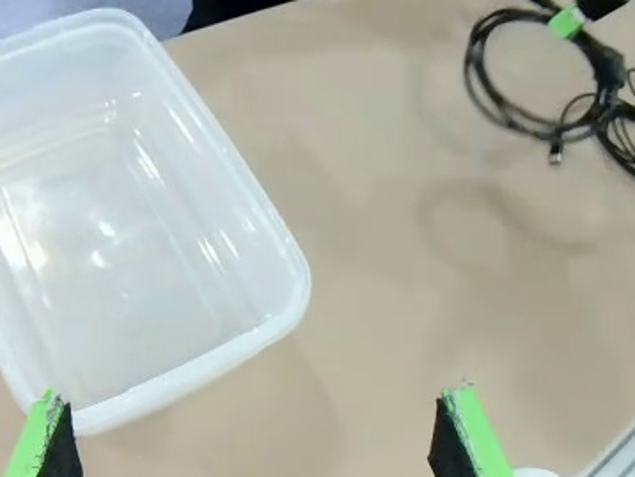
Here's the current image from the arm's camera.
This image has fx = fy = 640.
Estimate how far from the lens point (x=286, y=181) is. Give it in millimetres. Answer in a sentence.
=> Its depth is about 606 millimeters.
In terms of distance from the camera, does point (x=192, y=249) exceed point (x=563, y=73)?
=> no
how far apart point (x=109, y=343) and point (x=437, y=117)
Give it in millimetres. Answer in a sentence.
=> It's about 420 millimeters.
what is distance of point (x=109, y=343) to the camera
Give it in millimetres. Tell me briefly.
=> About 481 millimeters.
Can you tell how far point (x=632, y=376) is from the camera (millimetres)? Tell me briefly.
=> Estimated at 577 millimeters.
